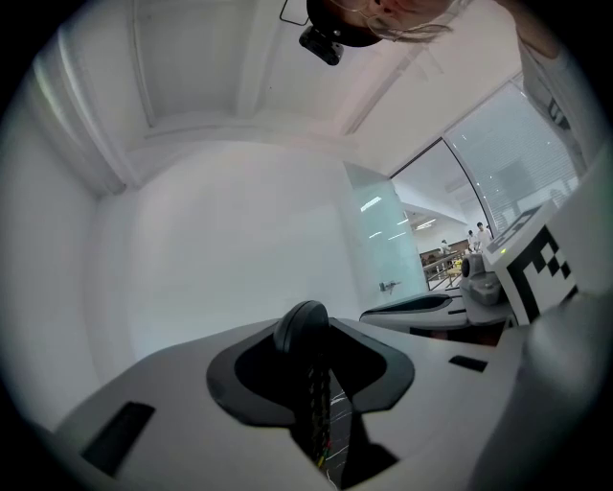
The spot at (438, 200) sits 2.892 m from the camera.
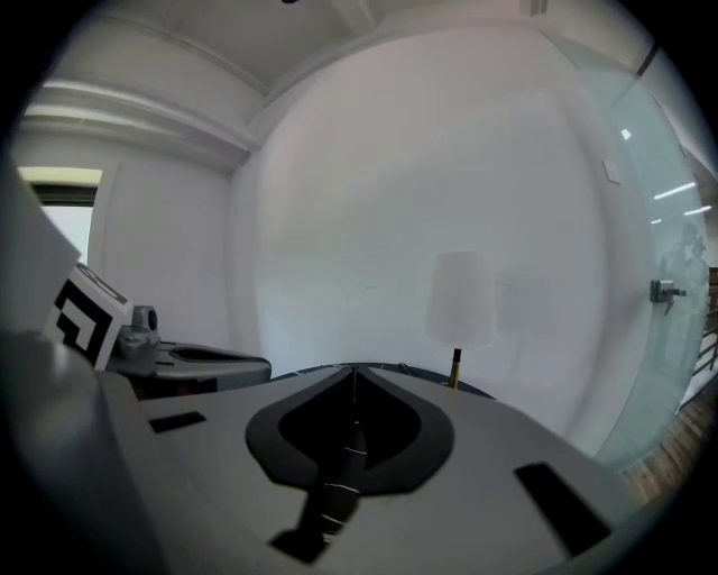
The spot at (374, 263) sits 0.647 m from the camera.
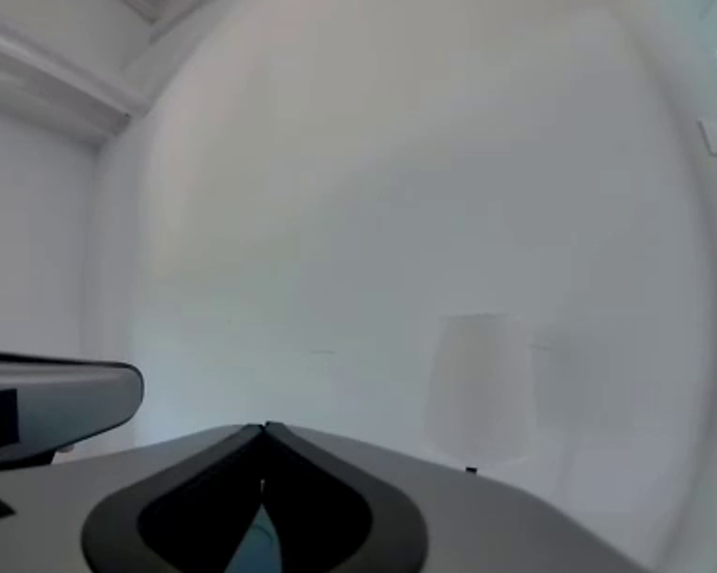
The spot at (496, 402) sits 0.481 m from the camera.
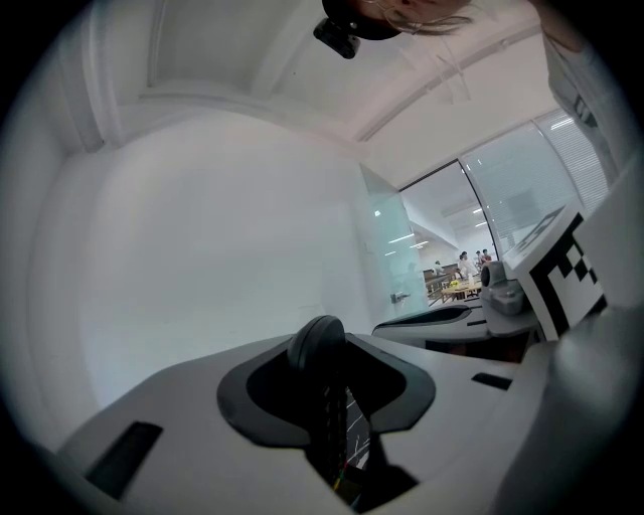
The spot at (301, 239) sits 0.920 m from the camera.
